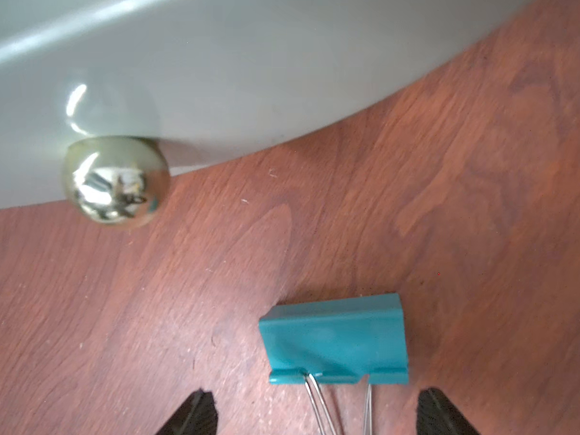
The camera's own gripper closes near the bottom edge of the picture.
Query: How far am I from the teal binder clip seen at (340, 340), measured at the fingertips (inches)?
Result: approximately 1 inch
